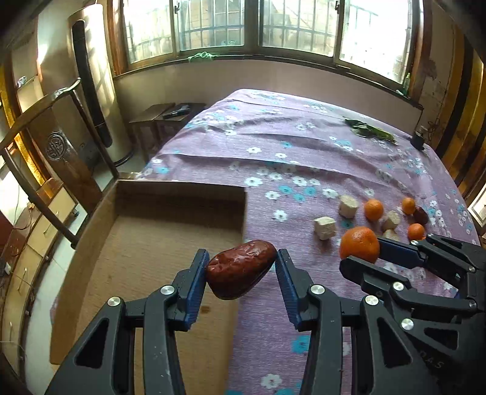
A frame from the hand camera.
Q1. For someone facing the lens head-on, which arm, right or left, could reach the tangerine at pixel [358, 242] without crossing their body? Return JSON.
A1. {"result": "left"}

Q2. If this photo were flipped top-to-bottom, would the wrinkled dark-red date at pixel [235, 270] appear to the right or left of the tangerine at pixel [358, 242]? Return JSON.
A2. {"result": "left"}

